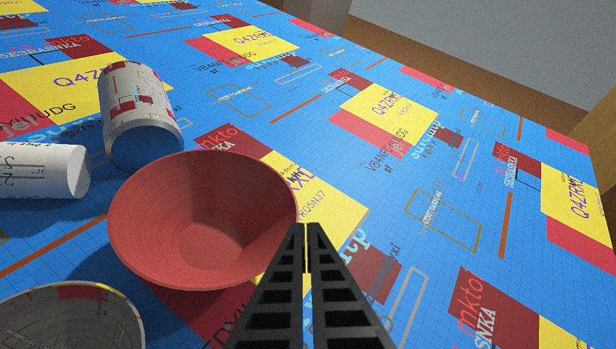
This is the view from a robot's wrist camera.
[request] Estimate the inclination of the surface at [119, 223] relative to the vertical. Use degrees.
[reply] 32
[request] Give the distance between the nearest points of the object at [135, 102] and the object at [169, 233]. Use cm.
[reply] 2.9
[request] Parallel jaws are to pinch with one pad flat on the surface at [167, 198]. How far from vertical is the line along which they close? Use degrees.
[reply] 51
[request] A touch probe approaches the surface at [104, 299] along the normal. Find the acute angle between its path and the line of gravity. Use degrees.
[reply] 71
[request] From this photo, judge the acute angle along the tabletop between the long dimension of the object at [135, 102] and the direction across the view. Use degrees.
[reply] 61
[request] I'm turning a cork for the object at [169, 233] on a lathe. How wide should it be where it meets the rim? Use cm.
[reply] 13.1
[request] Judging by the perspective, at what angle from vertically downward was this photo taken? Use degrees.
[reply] 49
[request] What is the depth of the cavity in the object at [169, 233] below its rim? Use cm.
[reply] 4.9
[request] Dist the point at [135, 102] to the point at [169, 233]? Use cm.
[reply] 12.5
